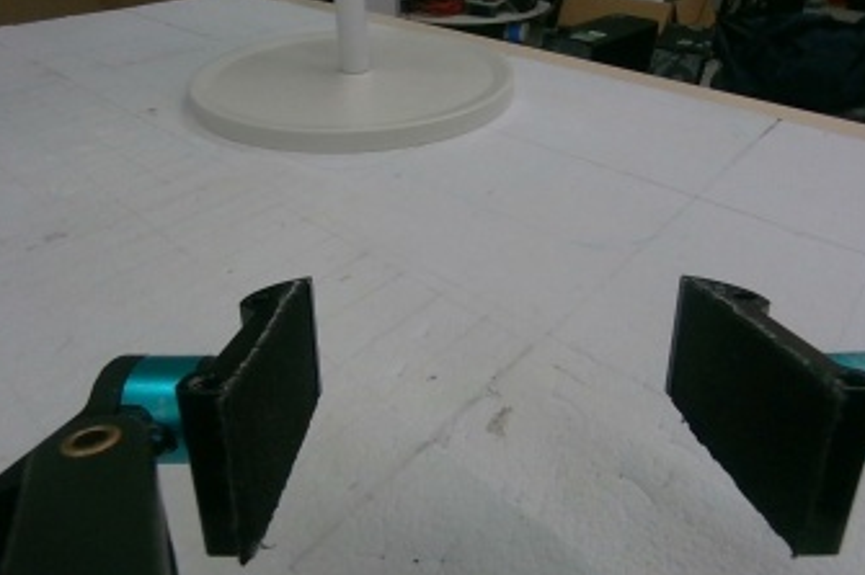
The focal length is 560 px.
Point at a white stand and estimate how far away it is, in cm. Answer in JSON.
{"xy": [386, 91], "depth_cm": 33.6}
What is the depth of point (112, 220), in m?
0.241
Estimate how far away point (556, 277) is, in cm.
20.8
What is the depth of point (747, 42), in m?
1.009
